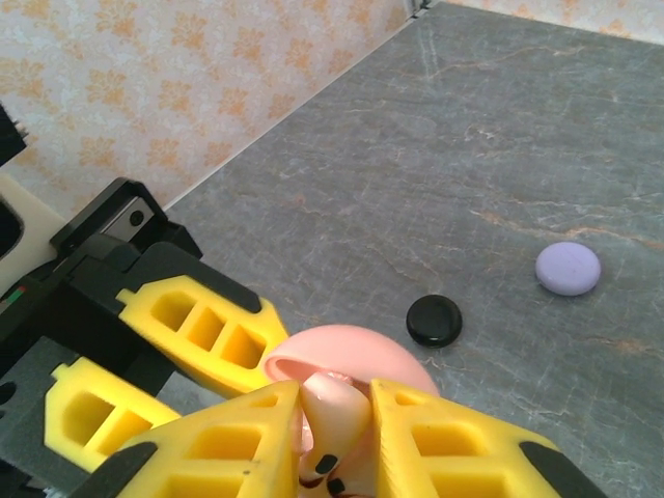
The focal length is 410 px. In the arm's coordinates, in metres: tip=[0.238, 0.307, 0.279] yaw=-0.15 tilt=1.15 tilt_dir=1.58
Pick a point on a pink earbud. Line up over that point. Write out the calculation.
Pink earbud: pixel (332, 408)
Going straight down, the gripper lands at: (337, 398)
Error right in the image ≈ 0.002 m
Error up in the image ≈ -0.004 m
Image right, in the arm's axes = (cos(yaw), sin(yaw)) = (cos(-0.15), sin(-0.15)) = (0.989, -0.149)
Image up, in the arm's axes = (-sin(yaw), cos(yaw)) = (0.149, 0.989)
Move = error right * image right + error up * image up = 0.002 * (0.989, -0.149) + (-0.004) * (0.149, 0.989) = (0.001, -0.004) m
Target = tip + move = (0.238, 0.307) + (0.001, -0.004) = (0.239, 0.303) m
Length of the move = sqrt(0.001^2 + (-0.004)^2) = 0.004 m
Already lined up (within 0.02 m)? 0.004 < 0.02, so yes
